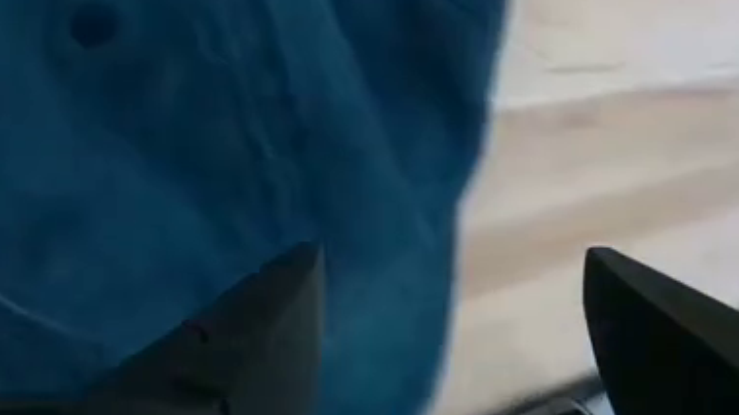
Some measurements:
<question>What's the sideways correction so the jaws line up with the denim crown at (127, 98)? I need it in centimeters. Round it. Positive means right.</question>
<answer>-8</answer>
